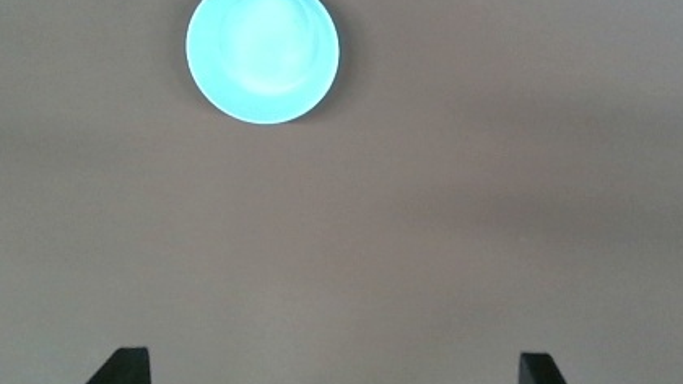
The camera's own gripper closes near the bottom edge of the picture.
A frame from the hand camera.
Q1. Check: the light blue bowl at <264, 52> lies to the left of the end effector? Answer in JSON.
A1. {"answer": true}

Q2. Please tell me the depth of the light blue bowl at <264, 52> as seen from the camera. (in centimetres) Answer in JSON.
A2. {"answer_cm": 53.9}

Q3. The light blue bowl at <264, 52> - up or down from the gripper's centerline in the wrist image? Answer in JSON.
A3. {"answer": "up"}

